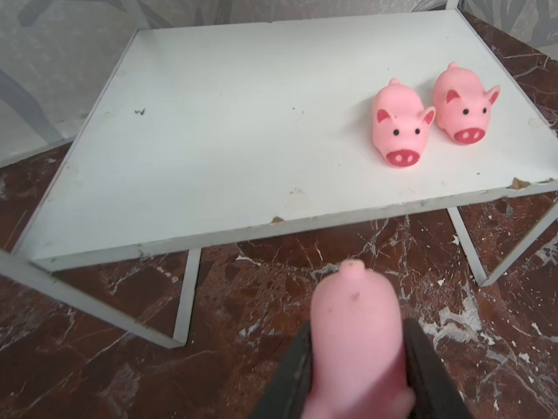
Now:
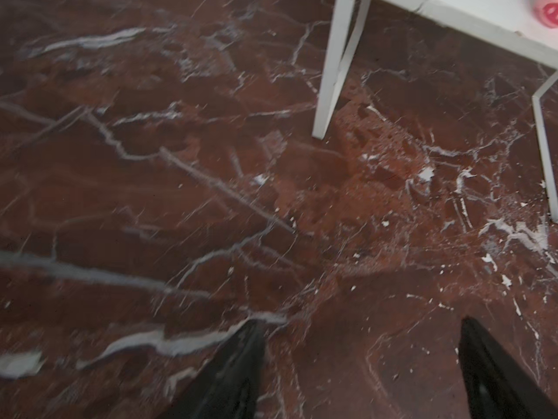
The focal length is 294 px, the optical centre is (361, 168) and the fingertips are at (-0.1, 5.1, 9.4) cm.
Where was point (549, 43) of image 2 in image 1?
[322, 208]
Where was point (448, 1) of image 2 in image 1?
[170, 234]
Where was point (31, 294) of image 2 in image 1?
out of view
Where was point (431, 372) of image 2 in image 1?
out of view
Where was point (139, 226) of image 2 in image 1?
out of view
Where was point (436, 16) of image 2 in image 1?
[168, 250]
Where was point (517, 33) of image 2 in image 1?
[275, 220]
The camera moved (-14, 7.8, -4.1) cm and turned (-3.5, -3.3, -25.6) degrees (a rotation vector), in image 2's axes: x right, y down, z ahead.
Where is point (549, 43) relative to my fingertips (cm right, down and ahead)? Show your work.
In image 1: (322, 208)
Lens distortion: small
Without the rotation = (322, 208) rotated by (3.5, 3.3, 25.6) degrees = (329, 173)
Disparity in x = 329 − 549 = -220 px
Pixels from centre = 329 − 361 = -32 px
Depth = (focal length × move right − pixels from centre × move ahead) ÷ disparity = (294 × (-14) − (-32) × (-4.1)) ÷ (-220) = (-4116 − 131.2) ÷ (-220) = -4247.2 ÷ (-220) = 19.3 cm
Right of the camera ≈ 12.4 cm
Down from the camera ≈ -7.7 cm
Offset = (right, down, depth) − fingertips = (12.4, -7.7, 19.3) − (-0.1, 5.1, 9.4) = (12.5, -12.8, 9.9) cm
Is that point where the fingertips would close? no
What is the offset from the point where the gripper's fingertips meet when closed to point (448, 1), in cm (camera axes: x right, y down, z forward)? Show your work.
In image 1: (170, 234)
Lens distortion: small
Without the rotation = (170, 234) rotated by (3.5, 3.3, 25.6) degrees = (188, 132)
Disparity in x = 188 − 448 = -260 px
Pixels from centre = 188 − 361 = -173 px
Depth = (focal length × move right − pixels from centre × move ahead) ÷ disparity = (294 × (-14) − (-173) × (-4.1)) ÷ (-260) = (-4116 − 709.3) ÷ (-260) = -4825.3 ÷ (-260) = 18.6 cm
Right of the camera ≈ 5.5 cm
Down from the camera ≈ -9.9 cm
Offset = (right, down, depth) − fingertips = (5.5, -9.9, 18.6) − (-0.1, 5.1, 9.4) = (5.6, -15.0, 9.2) cm
Is that point where the fingertips would close? no
